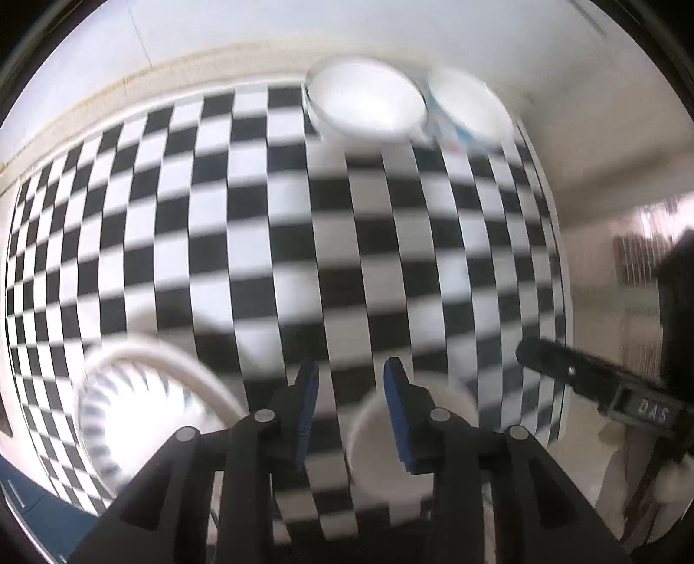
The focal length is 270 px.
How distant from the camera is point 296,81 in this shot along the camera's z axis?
225 mm

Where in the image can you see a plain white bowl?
[367,101]

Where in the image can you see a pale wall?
(216, 39)

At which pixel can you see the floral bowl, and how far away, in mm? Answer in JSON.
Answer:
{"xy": [382, 447], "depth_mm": 210}

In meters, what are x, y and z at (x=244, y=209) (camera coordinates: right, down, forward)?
(-0.089, -0.070, 0.210)

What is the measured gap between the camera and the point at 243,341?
20.0cm

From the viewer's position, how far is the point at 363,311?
22.6cm

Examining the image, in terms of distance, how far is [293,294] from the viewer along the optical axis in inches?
8.41

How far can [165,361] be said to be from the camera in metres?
0.169

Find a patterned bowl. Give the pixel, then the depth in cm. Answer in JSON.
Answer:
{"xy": [466, 113], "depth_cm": 21.9}

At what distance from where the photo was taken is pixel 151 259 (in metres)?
0.186

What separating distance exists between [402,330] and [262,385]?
0.421 feet

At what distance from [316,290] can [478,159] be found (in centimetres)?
25.1

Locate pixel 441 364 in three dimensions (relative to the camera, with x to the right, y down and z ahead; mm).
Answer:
(88, 69, 237)

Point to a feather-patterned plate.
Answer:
[129,408]

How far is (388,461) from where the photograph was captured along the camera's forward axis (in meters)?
0.210

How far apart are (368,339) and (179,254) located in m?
0.178

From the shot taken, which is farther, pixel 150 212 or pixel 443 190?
pixel 443 190

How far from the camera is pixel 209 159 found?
20.0 cm

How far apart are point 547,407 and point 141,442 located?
49.1 cm

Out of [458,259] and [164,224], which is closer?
[164,224]

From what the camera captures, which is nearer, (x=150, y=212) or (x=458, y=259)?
(x=150, y=212)
